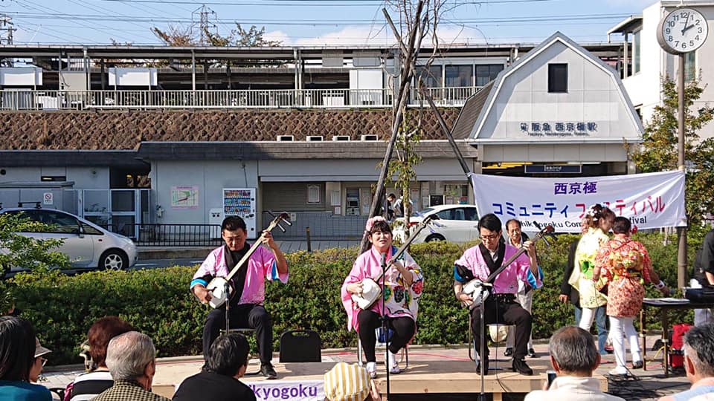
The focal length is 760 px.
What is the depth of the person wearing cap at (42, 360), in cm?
398.5
